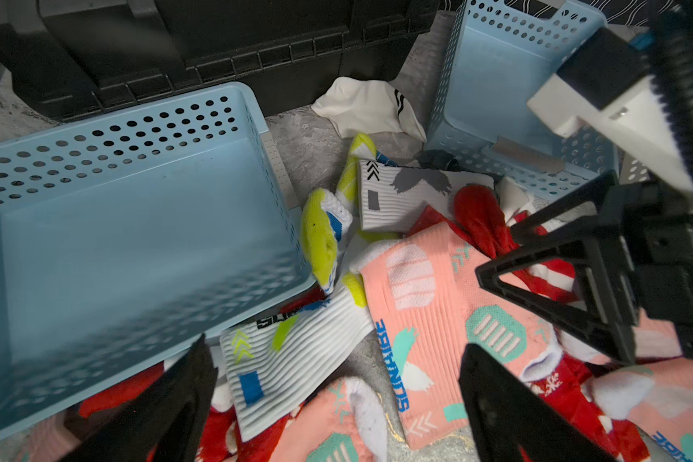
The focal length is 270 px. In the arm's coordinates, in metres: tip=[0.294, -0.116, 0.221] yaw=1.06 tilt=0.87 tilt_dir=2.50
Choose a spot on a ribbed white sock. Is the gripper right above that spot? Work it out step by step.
Ribbed white sock: at (292, 356)
Spot straight below the gripper: (311, 340)
Error right in the picture: about -0.016 m
Error up in the picture: about -0.012 m
Picture right, in the arm's axes = (cos(yaw), sin(yaw)) = (cos(1.06), sin(1.06)) = (0.489, 0.872)
Picture up, in the arm's axes = (-sin(yaw), cos(yaw)) = (-0.872, 0.489)
Move = error right * picture right + error up * picture up = -0.016 * (0.489, 0.872) + (-0.012) * (-0.872, 0.489) = (0.003, -0.020) m
New position = tip + move = (0.294, -0.116) + (0.003, -0.020) = (0.297, -0.136) m
Length of the move = sqrt(0.003^2 + (-0.020)^2) = 0.02022 m
Lined up (within 0.02 m)? 0.02022 >= 0.02, so no
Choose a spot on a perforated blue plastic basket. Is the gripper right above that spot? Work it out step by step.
Perforated blue plastic basket: at (123, 228)
Spot straight below the gripper: (311, 340)
Error right in the picture: about -0.206 m
Error up in the picture: about 0.104 m
Picture right, in the arm's axes = (cos(yaw), sin(yaw)) = (cos(1.06), sin(1.06)) = (0.489, 0.872)
Picture up, in the arm's axes = (-sin(yaw), cos(yaw)) = (-0.872, 0.489)
Move = error right * picture right + error up * picture up = -0.206 * (0.489, 0.872) + 0.104 * (-0.872, 0.489) = (-0.191, -0.129) m
New position = tip + move = (0.294, -0.116) + (-0.191, -0.129) = (0.103, -0.245) m
Length of the move = sqrt((-0.191)^2 + (-0.129)^2) = 0.230 m
Lined up (within 0.02 m)? 0.230 >= 0.02, so no
